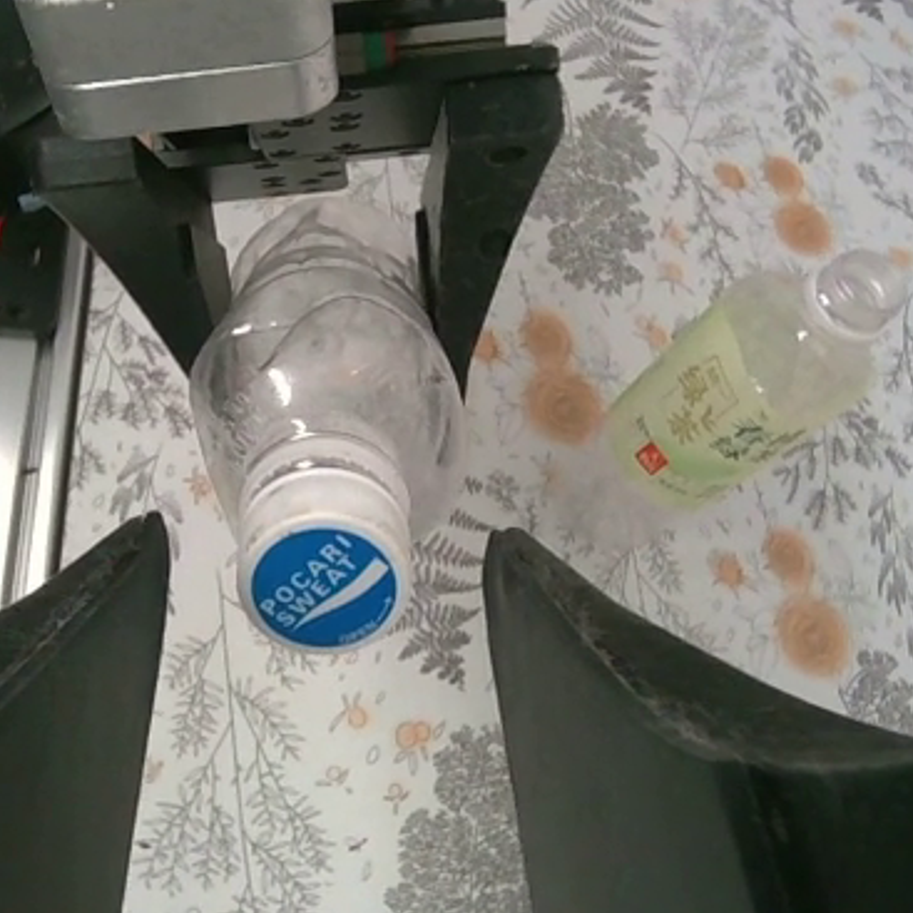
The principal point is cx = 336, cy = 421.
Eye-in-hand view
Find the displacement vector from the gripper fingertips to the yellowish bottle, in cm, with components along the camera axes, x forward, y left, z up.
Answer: (19.8, -15.6, 3.9)
